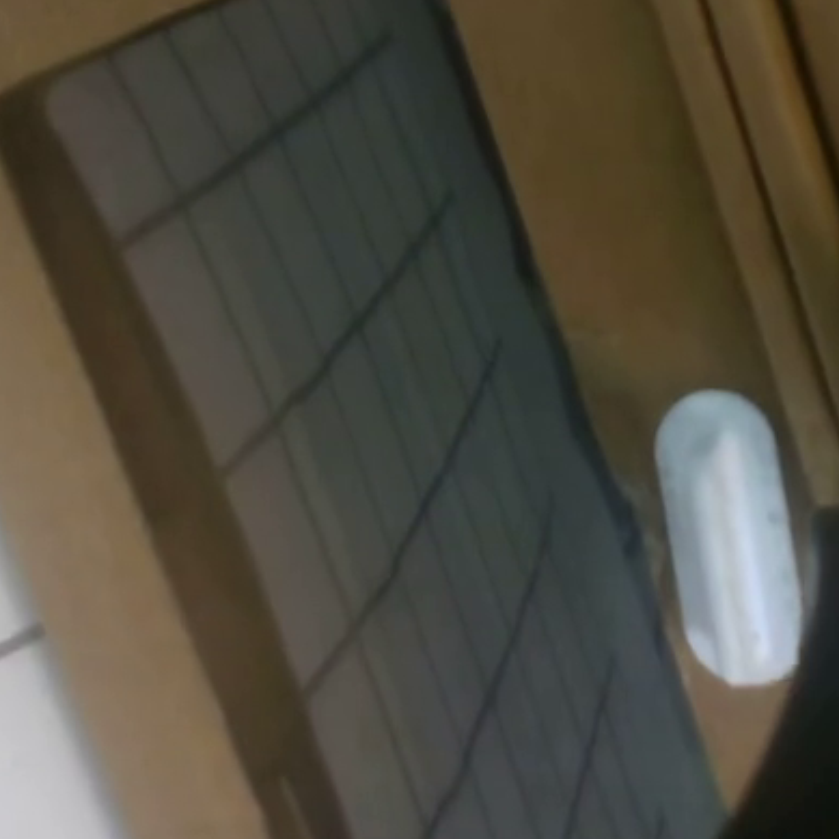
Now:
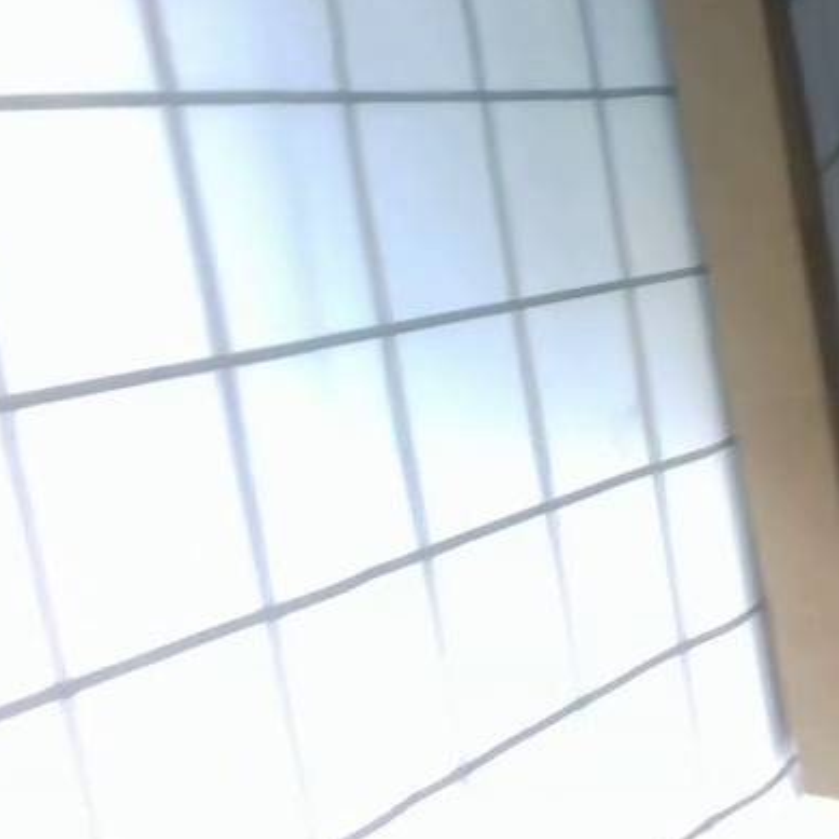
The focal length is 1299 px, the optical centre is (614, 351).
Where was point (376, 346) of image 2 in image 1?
out of view
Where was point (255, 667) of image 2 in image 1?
out of view
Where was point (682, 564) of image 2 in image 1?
out of view
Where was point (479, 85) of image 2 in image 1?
out of view
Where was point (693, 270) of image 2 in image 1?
[43, 631]
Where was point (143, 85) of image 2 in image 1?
out of view
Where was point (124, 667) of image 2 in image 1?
out of view
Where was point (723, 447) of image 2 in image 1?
out of view
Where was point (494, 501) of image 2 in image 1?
out of view
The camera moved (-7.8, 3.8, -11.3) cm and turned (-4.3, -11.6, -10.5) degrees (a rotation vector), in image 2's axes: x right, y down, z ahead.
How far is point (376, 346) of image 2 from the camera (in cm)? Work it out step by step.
In image 1: out of view, so can't triangulate
Depth by eye ≈ 27.4 cm
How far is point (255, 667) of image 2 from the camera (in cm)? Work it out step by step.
In image 1: out of view, so can't triangulate
Depth by eye ≈ 24.8 cm
